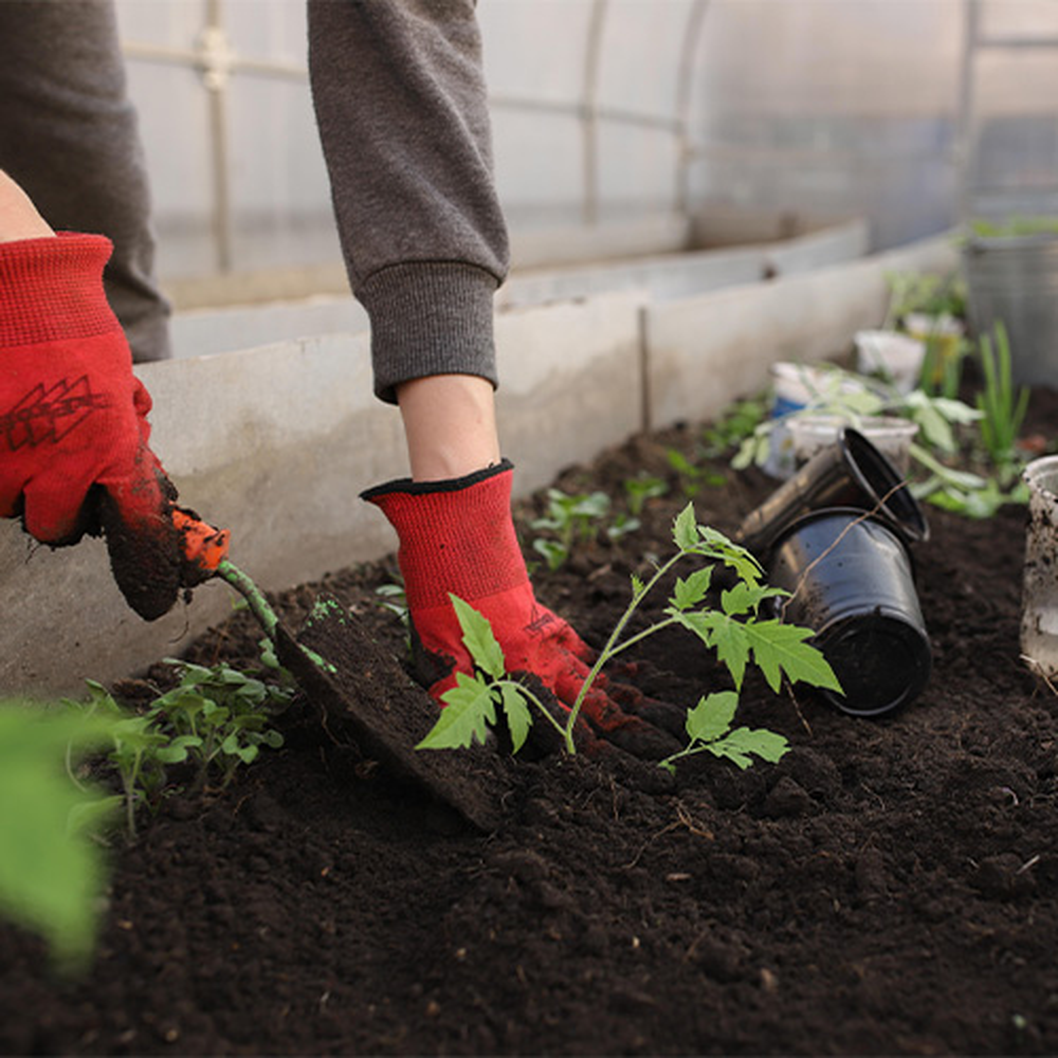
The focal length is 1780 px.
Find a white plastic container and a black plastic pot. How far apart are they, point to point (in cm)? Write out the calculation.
White plastic container: pixel (870, 428), depth ≈ 151.3 cm
Black plastic pot: pixel (855, 606), depth ≈ 108.9 cm
Difference in the image plane ≈ 16.0 cm
Depth difference = 151.3 − 108.9 = 42.4 cm
Straight-line distance = √(difference in the image plane² + depth difference²) = √(16.0² + 42.4²) = 45.3 cm
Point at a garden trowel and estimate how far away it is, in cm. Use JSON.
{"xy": [360, 686], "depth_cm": 98.7}
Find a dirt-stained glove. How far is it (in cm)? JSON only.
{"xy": [504, 597], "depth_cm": 107.4}
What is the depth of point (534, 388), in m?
1.58
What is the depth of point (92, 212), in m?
1.36
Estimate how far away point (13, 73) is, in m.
1.32
